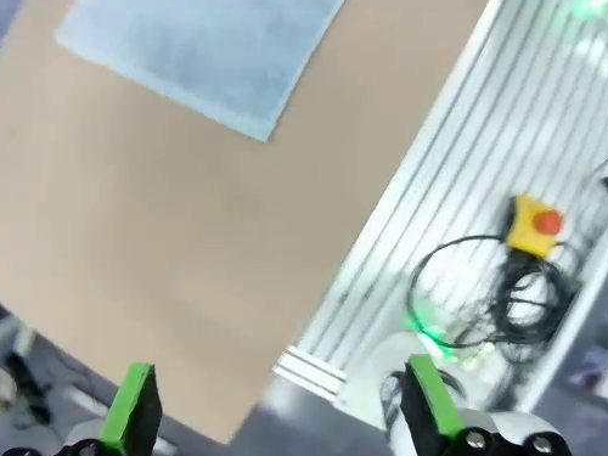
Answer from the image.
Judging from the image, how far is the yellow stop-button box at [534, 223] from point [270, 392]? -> around 121.5 cm
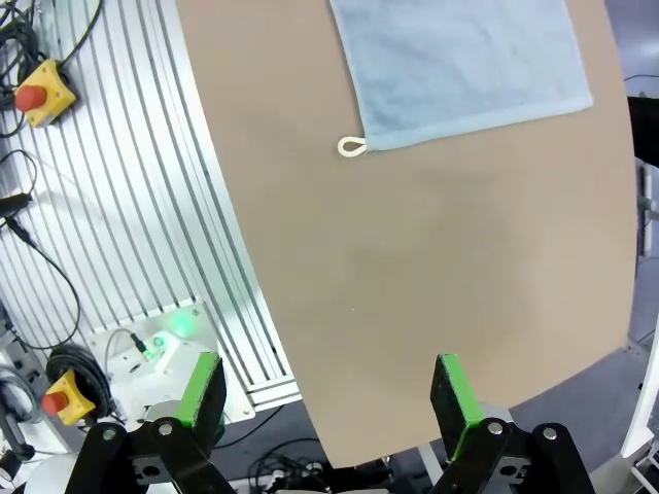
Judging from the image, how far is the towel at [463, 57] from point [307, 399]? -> around 47.4 cm
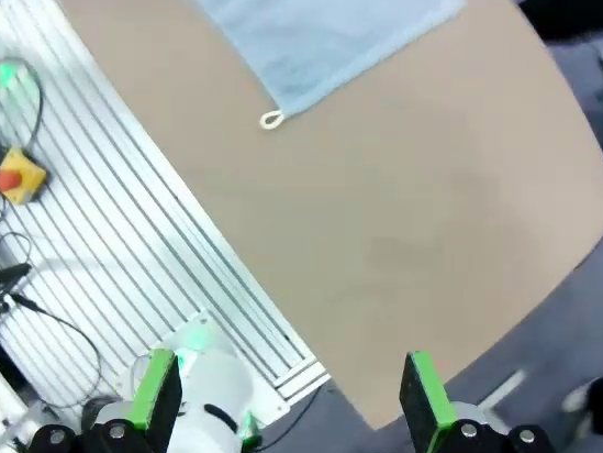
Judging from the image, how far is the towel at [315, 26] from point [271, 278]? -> around 34.7 cm
